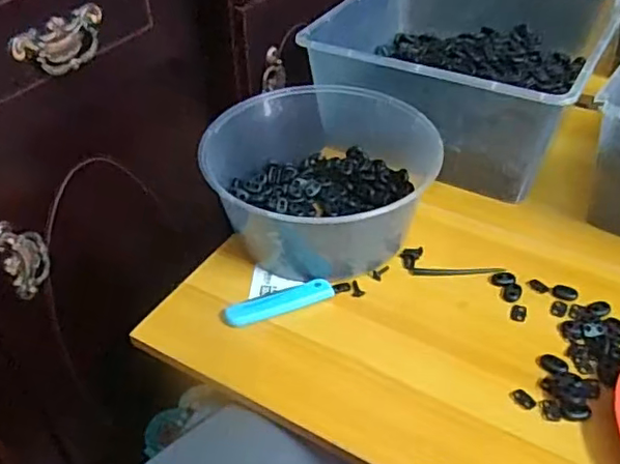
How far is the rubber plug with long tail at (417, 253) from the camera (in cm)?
59.2
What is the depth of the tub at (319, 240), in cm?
62.1
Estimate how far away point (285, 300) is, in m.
0.55
